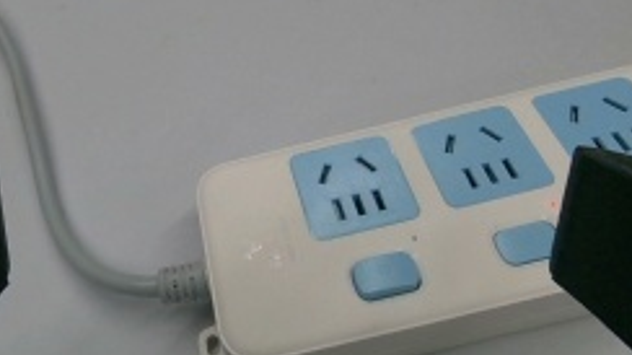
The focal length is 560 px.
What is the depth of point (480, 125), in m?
0.18
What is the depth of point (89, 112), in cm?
26.3
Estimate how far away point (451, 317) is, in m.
0.15
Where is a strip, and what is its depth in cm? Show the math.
Position in the image: (454, 224)
Edge pixels: (455, 109), (508, 331)
Span in the image = √((508 − 455)² + (331 − 109)²) = 228 px
Physical span ≈ 7.2 cm
Depth = focal length × physical span ÷ span in the image = 560 × 7.2 ÷ 228 = 17.7 cm
